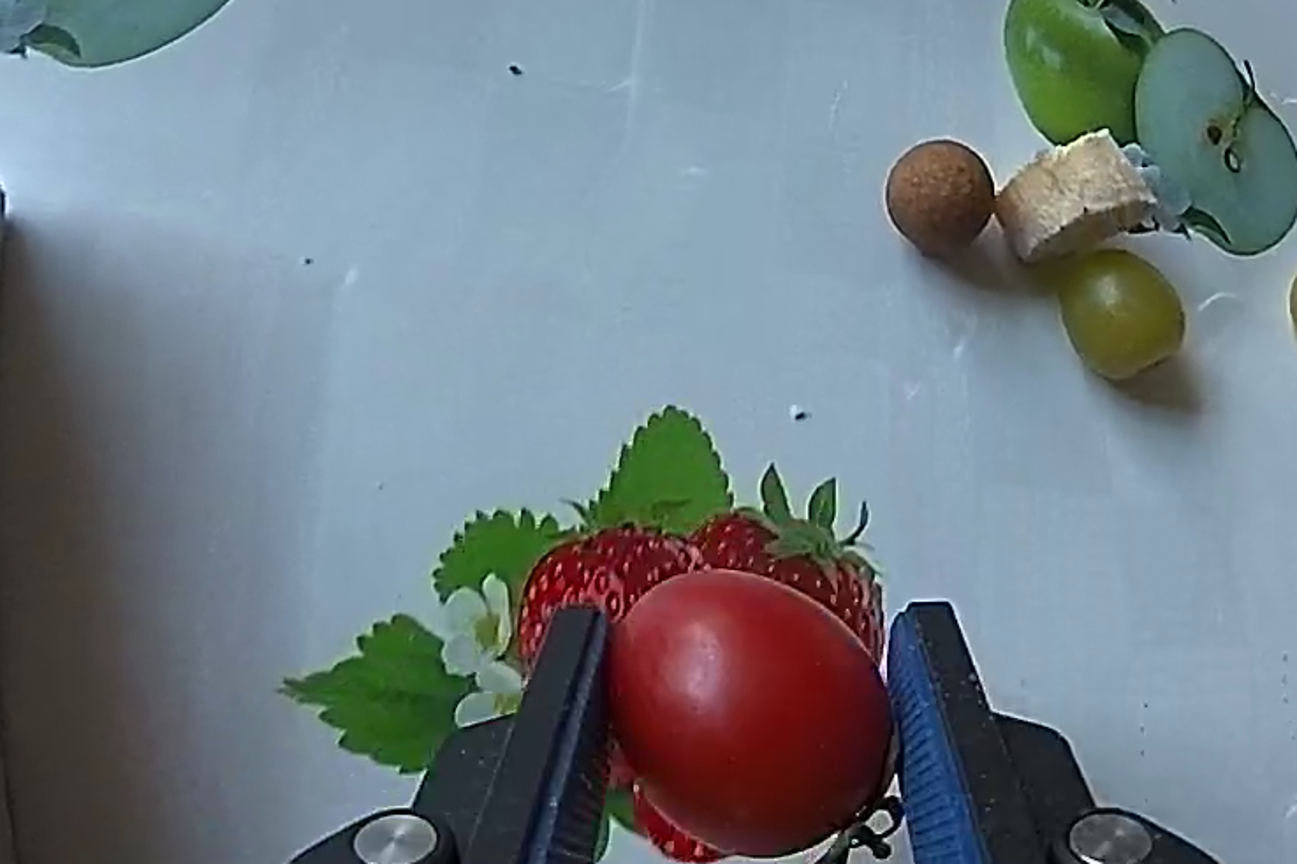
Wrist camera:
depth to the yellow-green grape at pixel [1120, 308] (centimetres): 20.3
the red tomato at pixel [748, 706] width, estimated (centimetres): 2.8
